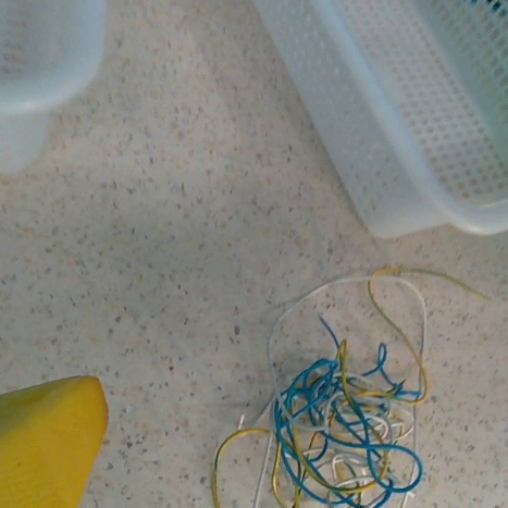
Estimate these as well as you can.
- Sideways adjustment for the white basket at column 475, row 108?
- right by 15.0 cm
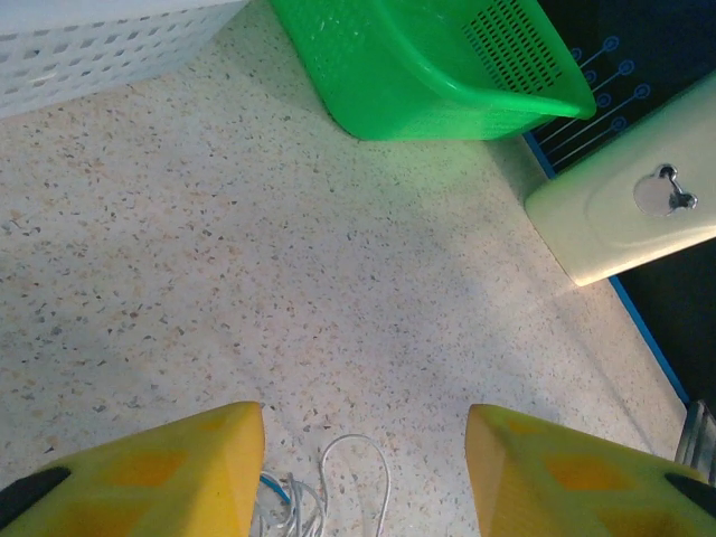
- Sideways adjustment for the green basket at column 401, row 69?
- right by 2.1 cm
